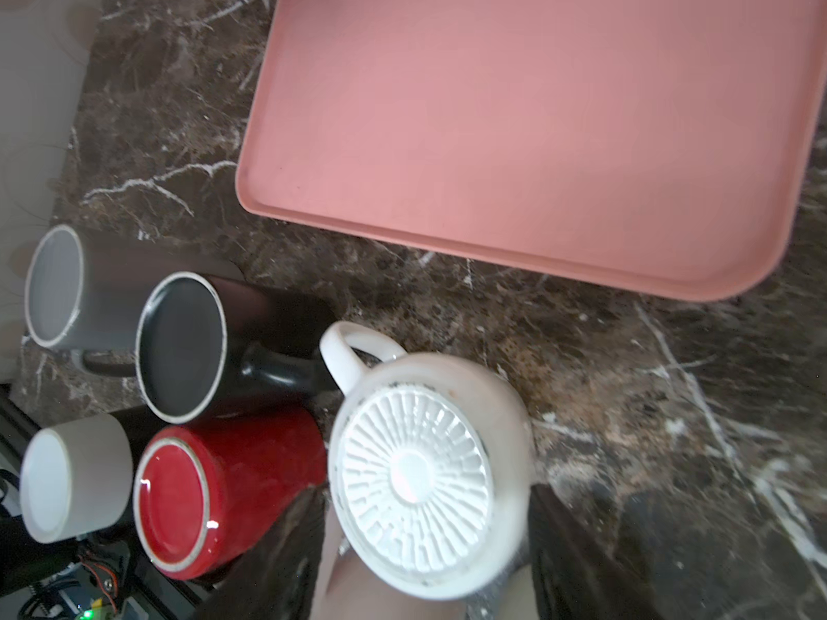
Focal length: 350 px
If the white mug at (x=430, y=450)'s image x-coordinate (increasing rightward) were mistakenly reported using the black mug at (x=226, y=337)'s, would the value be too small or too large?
too small
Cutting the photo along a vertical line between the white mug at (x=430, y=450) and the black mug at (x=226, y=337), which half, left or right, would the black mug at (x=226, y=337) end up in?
left
